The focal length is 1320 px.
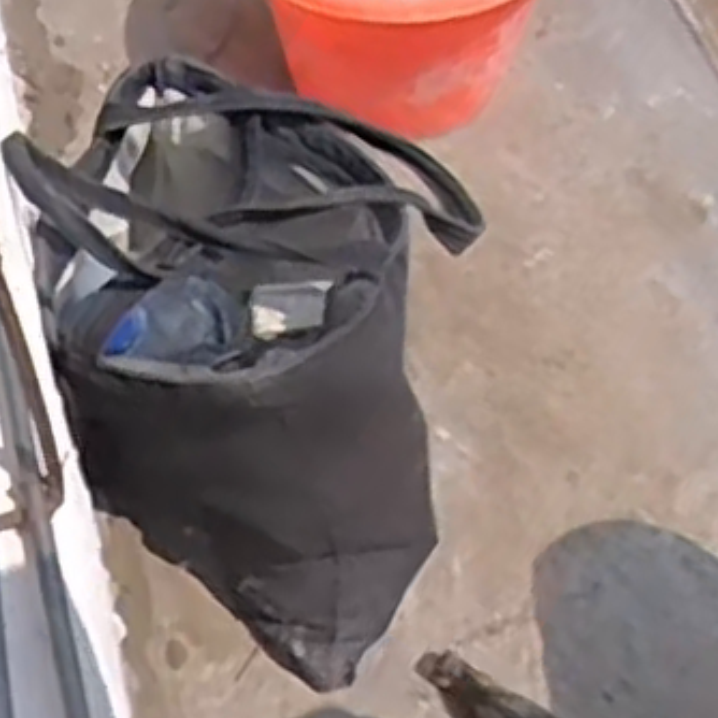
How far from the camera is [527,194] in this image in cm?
105.6

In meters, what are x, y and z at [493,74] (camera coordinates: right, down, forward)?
(0.109, -0.231, 1.073)

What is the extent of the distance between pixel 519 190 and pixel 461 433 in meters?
0.23

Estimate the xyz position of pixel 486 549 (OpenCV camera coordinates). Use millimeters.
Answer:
(85, 127, 895)

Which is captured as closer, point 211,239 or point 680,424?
point 211,239

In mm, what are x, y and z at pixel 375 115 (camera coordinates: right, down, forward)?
(13, -200, 1082)

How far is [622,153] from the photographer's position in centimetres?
107.7

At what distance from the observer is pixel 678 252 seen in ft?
3.38

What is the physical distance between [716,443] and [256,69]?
521 mm

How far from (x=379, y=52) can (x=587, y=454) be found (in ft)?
1.09

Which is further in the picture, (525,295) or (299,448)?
(525,295)

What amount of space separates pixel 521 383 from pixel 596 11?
0.40 m

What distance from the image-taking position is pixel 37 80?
1.04 meters

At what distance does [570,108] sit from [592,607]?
17.09 inches

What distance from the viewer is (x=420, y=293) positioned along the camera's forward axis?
0.99 m

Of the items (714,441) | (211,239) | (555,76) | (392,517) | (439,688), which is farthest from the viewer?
(555,76)

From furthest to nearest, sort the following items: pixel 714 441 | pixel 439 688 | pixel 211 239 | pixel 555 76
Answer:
pixel 555 76 → pixel 714 441 → pixel 439 688 → pixel 211 239

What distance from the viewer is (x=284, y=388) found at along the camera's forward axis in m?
0.62

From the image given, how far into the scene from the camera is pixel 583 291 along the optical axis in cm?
100.6

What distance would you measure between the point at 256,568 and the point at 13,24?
0.54 metres

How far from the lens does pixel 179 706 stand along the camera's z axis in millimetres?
819

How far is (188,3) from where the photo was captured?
114.8 centimetres

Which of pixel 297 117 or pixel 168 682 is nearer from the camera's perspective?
pixel 297 117
